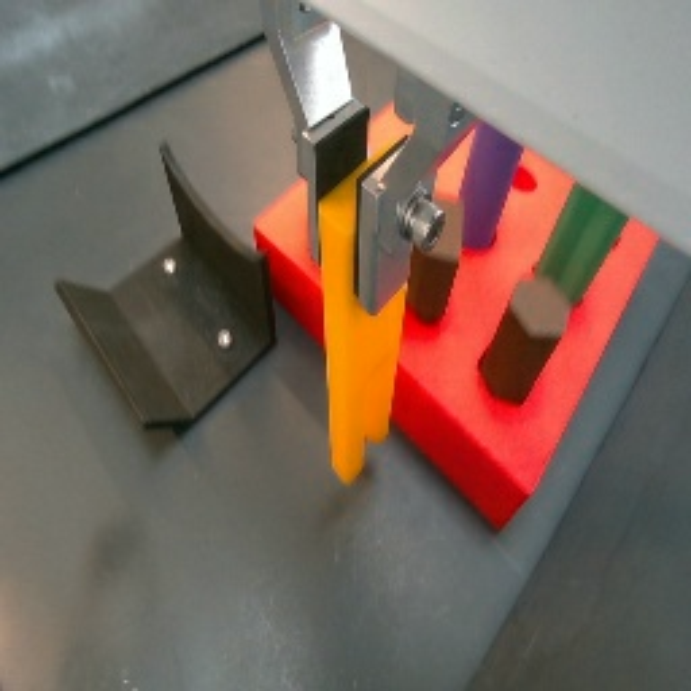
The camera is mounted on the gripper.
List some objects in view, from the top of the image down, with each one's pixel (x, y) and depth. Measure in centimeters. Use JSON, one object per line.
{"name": "purple peg", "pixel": [492, 166], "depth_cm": 26.5}
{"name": "green peg", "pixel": [587, 228], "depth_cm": 24.5}
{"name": "brown hexagonal peg", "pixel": [433, 273], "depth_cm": 24.4}
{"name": "black plastic holder", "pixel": [192, 319], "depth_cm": 32.6}
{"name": "brown hexagonal peg", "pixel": [533, 325], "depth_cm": 21.6}
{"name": "red peg board", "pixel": [495, 452], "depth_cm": 23.9}

